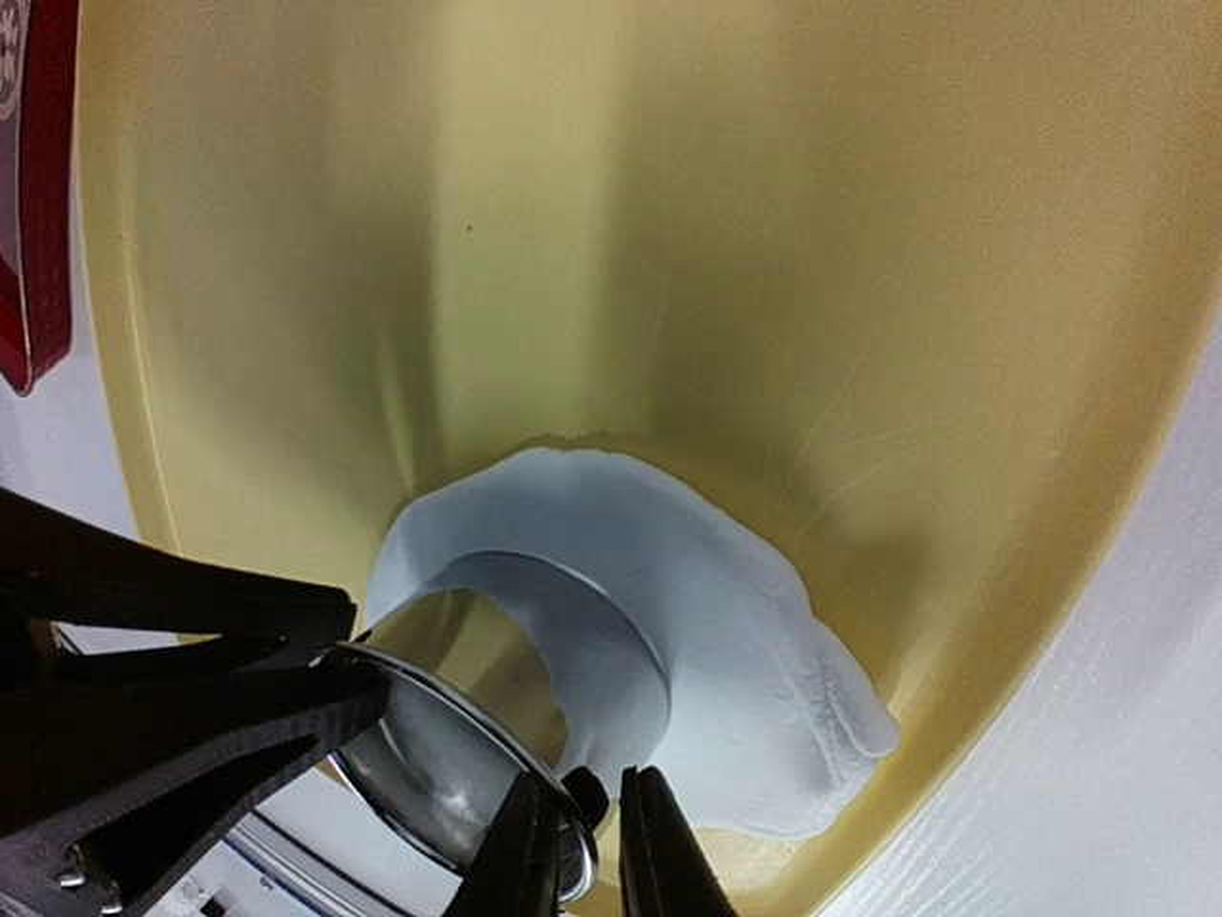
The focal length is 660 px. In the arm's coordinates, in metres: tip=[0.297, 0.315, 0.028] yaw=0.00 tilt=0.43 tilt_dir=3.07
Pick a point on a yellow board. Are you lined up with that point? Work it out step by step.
Yellow board: pixel (860, 262)
Going straight down, the gripper lands at: (612, 789)
Error right in the picture ≈ 0.022 m
Error up in the picture ≈ 0.076 m
Picture right, in the arm's axes = (cos(yaw), sin(yaw)) = (cos(0.00), sin(0.00)) = (1.000, 0.000)
Picture up, in the arm's axes = (-sin(yaw), cos(yaw)) = (0.000, 1.000)
Move = error right × picture right + error up × picture up = 0.022 × (1.000, 0.000) + 0.076 × (0.000, 1.000) = (0.022, 0.076) m
Target = tip + move = (0.297, 0.315) + (0.022, 0.076) = (0.319, 0.391) m
Length of the move = √(0.022² + 0.076²) = 0.079 m
Lined up (within 0.02 m)? 0.079 ≥ 0.02, so no
